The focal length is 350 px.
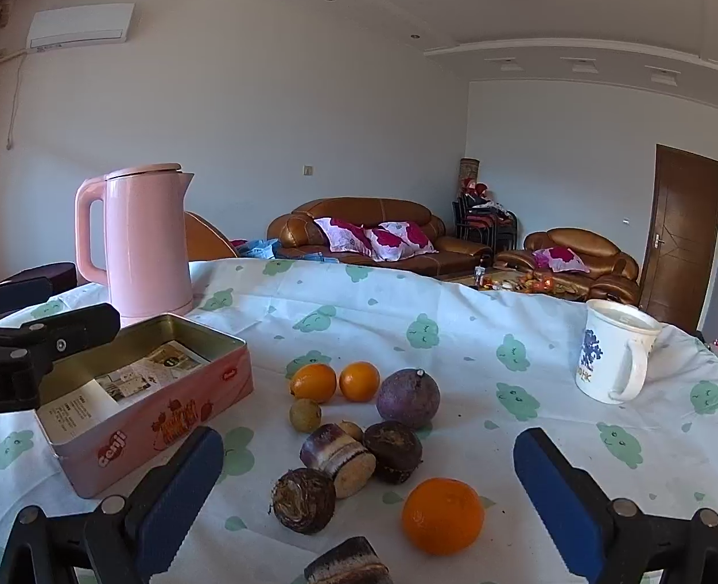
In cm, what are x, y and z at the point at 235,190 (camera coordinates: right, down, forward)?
(-98.3, -82.3, 261.8)

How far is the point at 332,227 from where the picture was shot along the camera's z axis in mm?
2696

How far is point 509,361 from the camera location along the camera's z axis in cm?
40.1

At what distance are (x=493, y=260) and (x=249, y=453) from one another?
12.162 ft

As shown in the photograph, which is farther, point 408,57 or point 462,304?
point 408,57

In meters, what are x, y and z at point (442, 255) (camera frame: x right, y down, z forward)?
(0.774, -0.346, 3.209)

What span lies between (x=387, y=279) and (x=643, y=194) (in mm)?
4140

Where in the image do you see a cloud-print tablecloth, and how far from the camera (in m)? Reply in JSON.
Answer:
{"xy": [478, 335], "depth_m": 0.443}

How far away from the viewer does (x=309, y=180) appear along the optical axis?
306.6 cm

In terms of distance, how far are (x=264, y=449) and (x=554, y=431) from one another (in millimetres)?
247

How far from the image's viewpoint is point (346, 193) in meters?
3.37

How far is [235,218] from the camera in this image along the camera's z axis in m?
2.67

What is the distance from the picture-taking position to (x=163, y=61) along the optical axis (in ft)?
6.25

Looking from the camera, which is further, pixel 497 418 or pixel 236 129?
pixel 236 129

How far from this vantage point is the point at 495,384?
342mm

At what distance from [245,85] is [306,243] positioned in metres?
1.45

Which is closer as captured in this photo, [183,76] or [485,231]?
[183,76]

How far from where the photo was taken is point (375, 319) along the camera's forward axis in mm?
480
